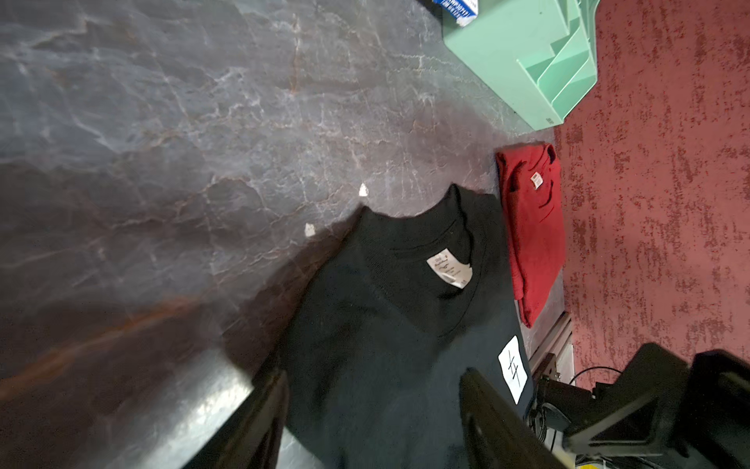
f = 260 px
1. In 3D, how far are the fingertips from the small white printed label near <451, 271>, in mm? A rough figure will do.
155 millimetres
2. In 3D, how far are the fingertips from the black t-shirt near <386, 336>, in mm? A rough figure will do.
79 millimetres
